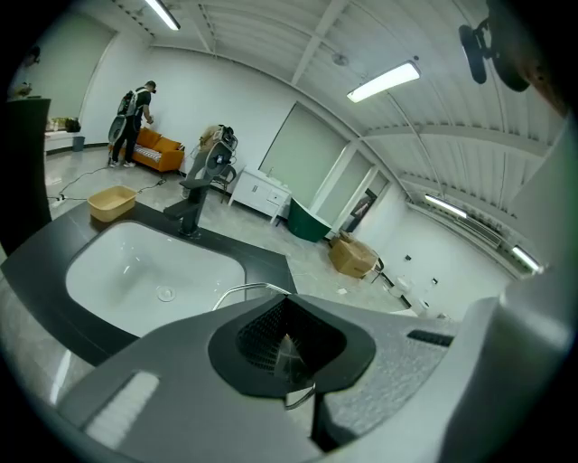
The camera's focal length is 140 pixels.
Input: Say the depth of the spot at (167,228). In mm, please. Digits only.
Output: 371
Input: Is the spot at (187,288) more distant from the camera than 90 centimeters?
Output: no
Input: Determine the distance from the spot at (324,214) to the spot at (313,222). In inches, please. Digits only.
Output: 40.1
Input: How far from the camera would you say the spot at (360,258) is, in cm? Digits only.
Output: 252.7
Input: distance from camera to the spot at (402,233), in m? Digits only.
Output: 4.019
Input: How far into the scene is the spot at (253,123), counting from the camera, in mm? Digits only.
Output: 2432
